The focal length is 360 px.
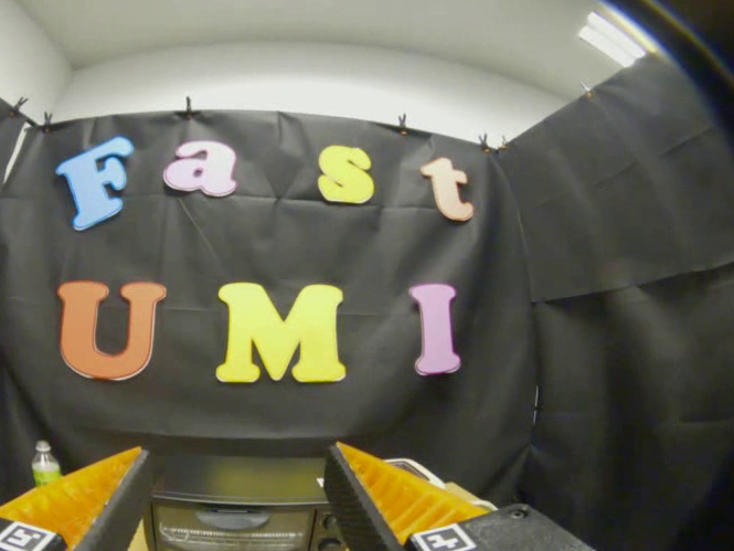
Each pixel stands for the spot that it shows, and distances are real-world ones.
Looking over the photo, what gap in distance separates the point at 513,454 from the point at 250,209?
4.411ft

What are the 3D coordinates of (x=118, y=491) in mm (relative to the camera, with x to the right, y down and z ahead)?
(-74, 82, 73)

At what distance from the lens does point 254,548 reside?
40.8 centimetres

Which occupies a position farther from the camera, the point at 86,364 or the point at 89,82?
the point at 89,82

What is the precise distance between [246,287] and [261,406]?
377 millimetres

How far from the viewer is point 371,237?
1138 mm

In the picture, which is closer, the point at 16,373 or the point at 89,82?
the point at 16,373

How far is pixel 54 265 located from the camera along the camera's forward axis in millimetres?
724

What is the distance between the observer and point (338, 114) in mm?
1325

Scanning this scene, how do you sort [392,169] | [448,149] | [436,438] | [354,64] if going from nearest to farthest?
[436,438] → [392,169] → [448,149] → [354,64]

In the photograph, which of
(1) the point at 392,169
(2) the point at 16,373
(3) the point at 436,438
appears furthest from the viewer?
(1) the point at 392,169

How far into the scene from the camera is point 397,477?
11.0 centimetres

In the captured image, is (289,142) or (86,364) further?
(289,142)

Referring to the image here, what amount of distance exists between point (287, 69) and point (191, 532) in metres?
2.194

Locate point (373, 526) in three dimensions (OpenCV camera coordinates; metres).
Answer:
(0.010, 0.082, 0.080)

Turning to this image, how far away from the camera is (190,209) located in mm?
945

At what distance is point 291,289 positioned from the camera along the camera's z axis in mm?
987

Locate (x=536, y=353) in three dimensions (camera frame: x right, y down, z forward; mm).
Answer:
(681, 303, 1216)

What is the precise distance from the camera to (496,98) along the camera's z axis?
2043 millimetres

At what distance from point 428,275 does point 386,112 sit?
1.016 metres

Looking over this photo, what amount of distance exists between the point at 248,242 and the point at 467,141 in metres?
1.150

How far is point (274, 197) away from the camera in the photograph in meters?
1.051

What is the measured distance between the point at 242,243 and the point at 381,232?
1.464 feet
